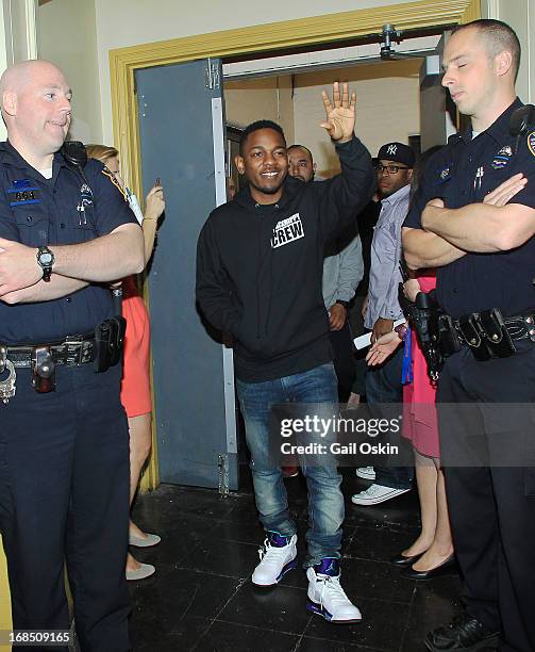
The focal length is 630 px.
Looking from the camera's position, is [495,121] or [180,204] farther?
[180,204]

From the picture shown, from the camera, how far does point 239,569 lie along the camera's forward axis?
281cm

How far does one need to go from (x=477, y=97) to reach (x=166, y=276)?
6.99ft

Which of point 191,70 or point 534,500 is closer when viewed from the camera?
point 534,500

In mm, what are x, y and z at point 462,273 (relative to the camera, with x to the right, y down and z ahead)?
(630, -170, 2049)

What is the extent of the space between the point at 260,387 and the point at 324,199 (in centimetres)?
80

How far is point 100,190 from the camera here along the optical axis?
2.07 metres

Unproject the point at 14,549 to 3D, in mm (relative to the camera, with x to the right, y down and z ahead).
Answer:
(-752, 662, 1882)

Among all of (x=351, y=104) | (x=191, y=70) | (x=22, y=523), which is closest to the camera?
(x=22, y=523)

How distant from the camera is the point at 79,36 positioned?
336 centimetres

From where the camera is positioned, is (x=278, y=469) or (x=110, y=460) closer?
(x=110, y=460)

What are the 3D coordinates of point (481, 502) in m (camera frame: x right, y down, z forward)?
(0.72, 0.59, 2.13)

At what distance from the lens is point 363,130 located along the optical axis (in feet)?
22.3

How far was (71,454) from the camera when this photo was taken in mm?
1921

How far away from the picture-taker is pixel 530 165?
187 centimetres

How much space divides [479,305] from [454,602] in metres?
1.25

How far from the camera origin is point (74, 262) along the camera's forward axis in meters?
1.82

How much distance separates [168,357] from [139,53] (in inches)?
66.9

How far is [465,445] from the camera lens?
2.11 m

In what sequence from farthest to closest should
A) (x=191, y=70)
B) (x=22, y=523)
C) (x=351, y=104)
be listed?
(x=191, y=70)
(x=351, y=104)
(x=22, y=523)

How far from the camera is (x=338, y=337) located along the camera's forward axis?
3670 mm

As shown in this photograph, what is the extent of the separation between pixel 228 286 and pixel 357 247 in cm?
126

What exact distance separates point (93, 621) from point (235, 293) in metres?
1.35
